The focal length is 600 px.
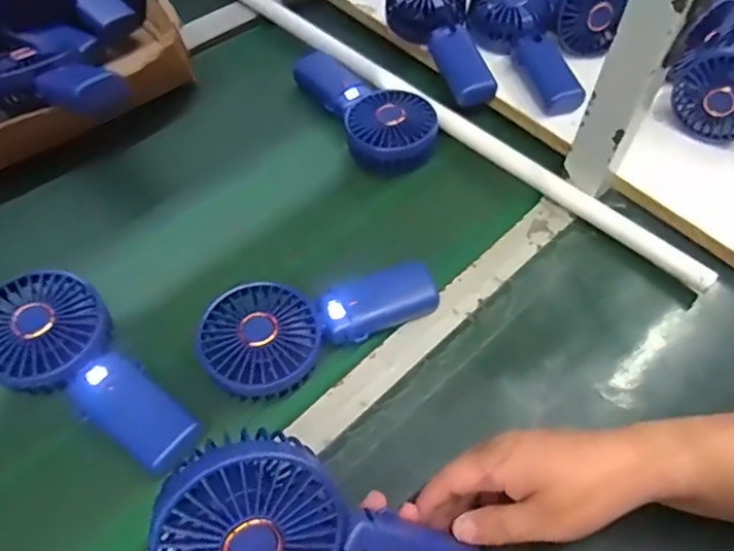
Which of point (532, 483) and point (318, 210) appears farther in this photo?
point (318, 210)

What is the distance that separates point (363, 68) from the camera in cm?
63.1

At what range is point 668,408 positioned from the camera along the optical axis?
1.430 feet

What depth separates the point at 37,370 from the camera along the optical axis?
431 millimetres

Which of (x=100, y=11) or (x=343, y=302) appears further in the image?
(x=100, y=11)

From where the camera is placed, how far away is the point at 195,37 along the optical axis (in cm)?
68.6

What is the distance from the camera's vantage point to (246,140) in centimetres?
71.7

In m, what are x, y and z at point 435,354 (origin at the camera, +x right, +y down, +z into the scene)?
(0.054, 0.062, 0.463)

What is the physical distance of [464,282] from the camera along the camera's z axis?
509 mm

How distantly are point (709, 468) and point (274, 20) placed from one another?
62.4 centimetres

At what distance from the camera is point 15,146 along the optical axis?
554 millimetres

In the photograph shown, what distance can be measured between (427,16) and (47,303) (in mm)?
446

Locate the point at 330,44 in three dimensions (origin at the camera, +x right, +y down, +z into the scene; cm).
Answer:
(-3.8, -24.8, 64.8)

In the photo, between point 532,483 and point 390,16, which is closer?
point 532,483

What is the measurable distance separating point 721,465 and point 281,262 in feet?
1.22

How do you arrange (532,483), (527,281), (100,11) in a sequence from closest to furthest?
(532,483), (527,281), (100,11)

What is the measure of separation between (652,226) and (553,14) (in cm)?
24.4

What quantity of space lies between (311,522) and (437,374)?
184 millimetres

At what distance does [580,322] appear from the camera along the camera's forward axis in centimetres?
47.0

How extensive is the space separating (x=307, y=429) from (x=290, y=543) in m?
0.15

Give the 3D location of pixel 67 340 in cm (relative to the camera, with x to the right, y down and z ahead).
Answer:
(-21.2, 4.6, 44.3)

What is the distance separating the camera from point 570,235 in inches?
20.58

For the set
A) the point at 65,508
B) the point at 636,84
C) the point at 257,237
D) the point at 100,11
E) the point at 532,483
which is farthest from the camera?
the point at 65,508
